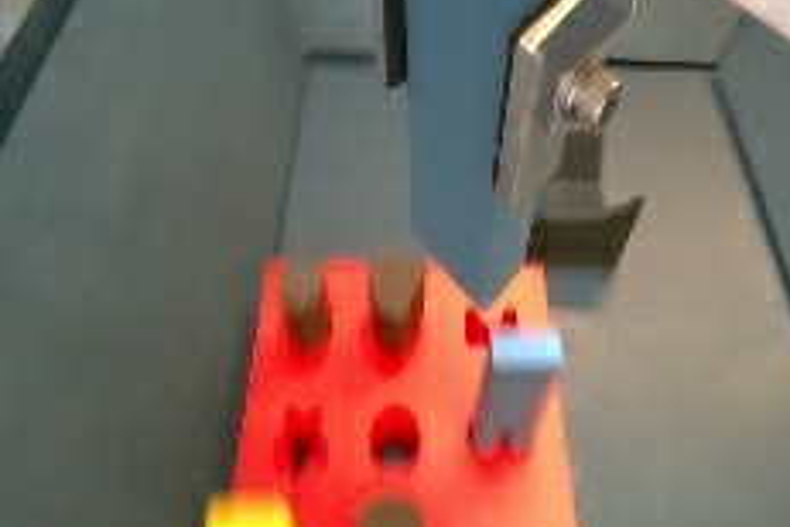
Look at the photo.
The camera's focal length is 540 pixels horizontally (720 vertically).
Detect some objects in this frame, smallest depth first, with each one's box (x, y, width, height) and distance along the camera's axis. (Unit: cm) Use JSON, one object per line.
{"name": "light blue block", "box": [489, 329, 75, 47], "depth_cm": 30.1}
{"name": "brown cylindrical peg", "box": [280, 260, 52, 89], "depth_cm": 37.8}
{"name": "brown cylindrical peg", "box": [369, 253, 58, 99], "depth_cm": 38.0}
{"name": "dark curved plastic part", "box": [527, 133, 116, 134], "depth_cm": 47.1}

